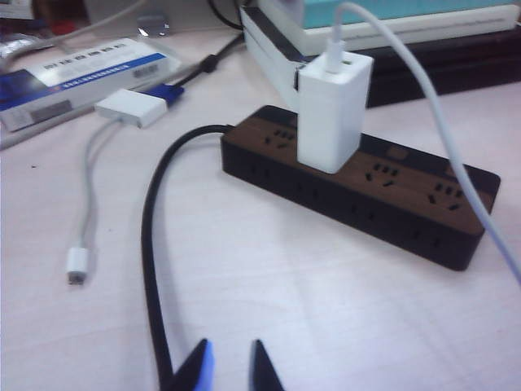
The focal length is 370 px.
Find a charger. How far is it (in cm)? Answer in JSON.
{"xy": [334, 110], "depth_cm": 22.8}
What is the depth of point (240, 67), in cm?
47.8
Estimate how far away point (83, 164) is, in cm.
32.4
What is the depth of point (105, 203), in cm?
28.8
